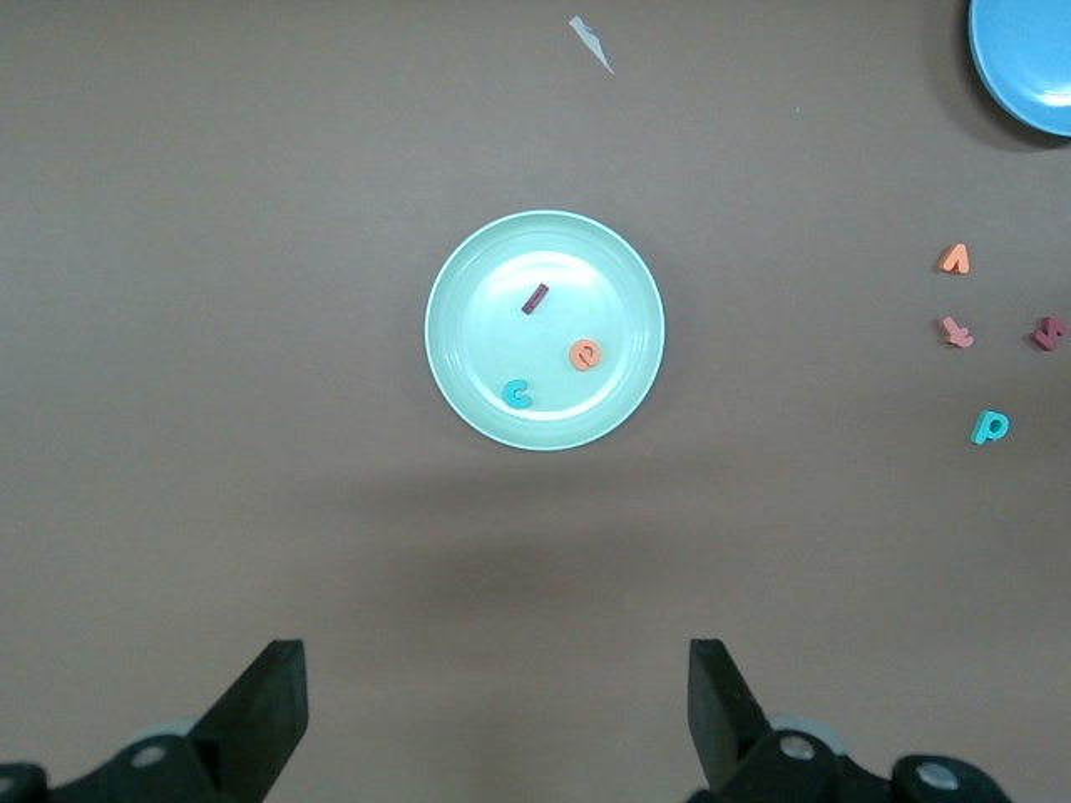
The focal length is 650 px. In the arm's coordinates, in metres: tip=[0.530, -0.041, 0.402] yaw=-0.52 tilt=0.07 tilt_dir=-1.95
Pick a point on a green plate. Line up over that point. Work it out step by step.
Green plate: pixel (511, 368)
Spot straight below the gripper: (524, 408)
Gap right in the image: about -0.010 m
Gap up in the image: about 0.034 m
Image right, in the arm's axes = (cos(yaw), sin(yaw)) = (cos(-0.52), sin(-0.52)) = (0.868, -0.497)
Image up, in the arm's axes = (-sin(yaw), cos(yaw)) = (0.497, 0.868)
Move = gap right * image right + gap up * image up = -0.010 * (0.868, -0.497) + 0.034 * (0.497, 0.868) = (0.008, 0.034) m
Goal = tip + move = (0.530, -0.041) + (0.008, 0.034) = (0.538, -0.007) m
Length of the move = sqrt(0.008^2 + 0.034^2) = 0.035 m
Already lined up (within 0.02 m)? 0.035 >= 0.02, so no
